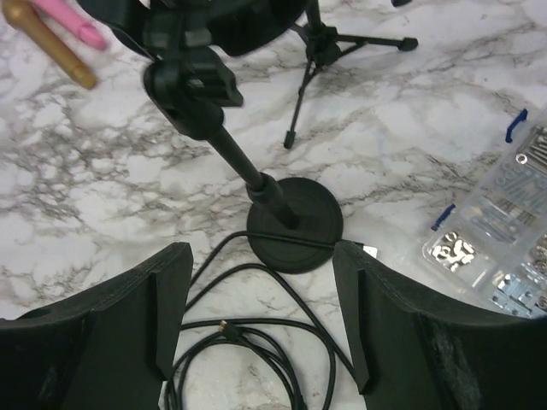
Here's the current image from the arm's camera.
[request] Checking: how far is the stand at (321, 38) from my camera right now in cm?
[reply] It's roughly 36.0 cm from the lens.
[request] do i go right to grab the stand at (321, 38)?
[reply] Yes
